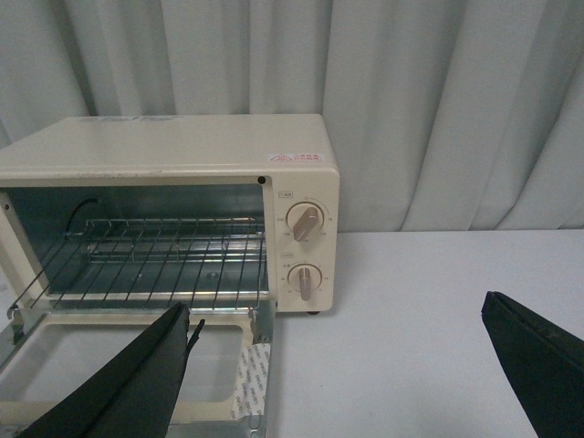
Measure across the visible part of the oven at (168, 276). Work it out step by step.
Actual span ≈ 34.7 cm
Endpoints: (6, 276), (333, 276)
Apparent span = 333 - 6 = 327 px
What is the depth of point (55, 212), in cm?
42.9
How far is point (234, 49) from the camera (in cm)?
45.7
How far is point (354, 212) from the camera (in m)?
0.598
